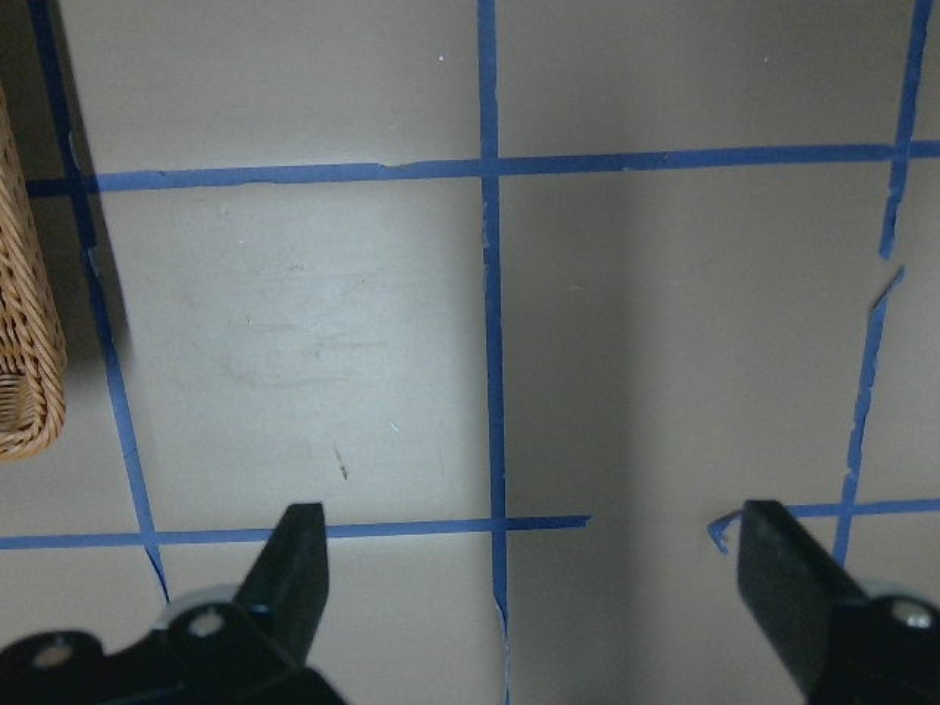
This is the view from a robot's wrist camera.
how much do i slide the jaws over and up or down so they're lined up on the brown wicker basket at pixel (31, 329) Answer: 25.2 cm left, 0.7 cm up
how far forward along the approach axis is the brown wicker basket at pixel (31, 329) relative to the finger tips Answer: Around 20.0 cm
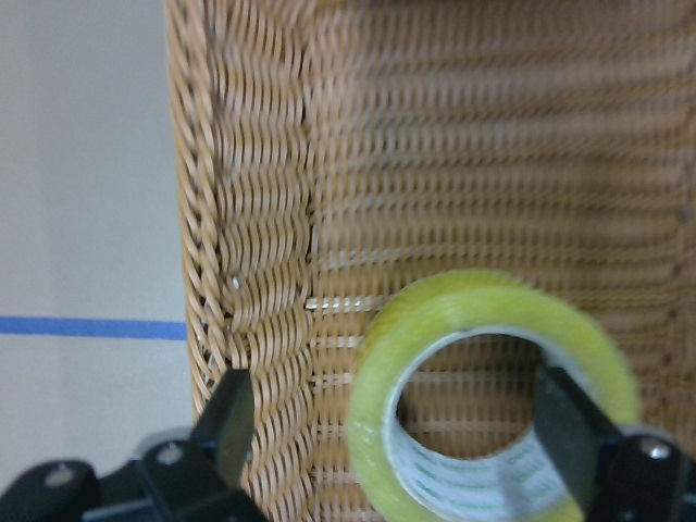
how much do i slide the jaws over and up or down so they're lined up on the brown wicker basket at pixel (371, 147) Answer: 0.7 cm left, 7.3 cm up
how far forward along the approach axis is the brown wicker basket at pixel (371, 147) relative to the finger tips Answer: Around 9.7 cm
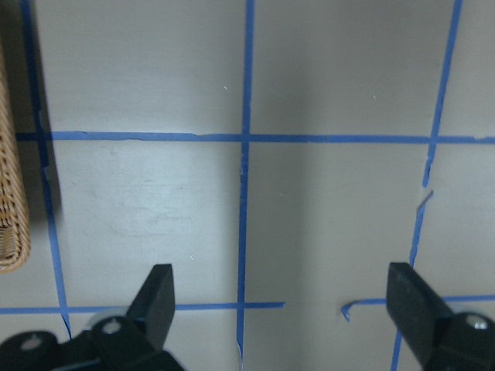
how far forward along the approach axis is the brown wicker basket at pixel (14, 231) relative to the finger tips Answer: Around 21.3 cm
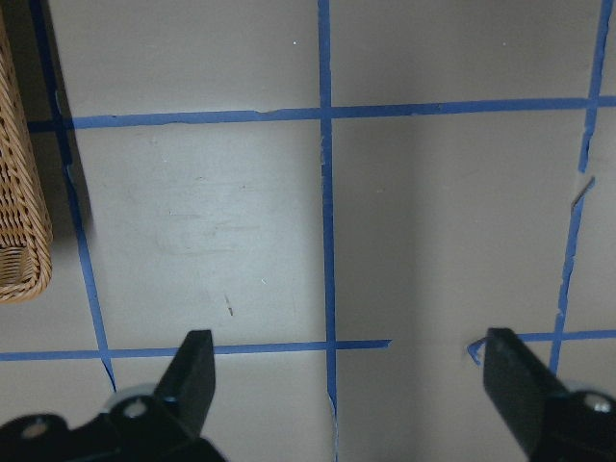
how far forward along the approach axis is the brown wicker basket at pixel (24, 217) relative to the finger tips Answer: Around 20.8 cm
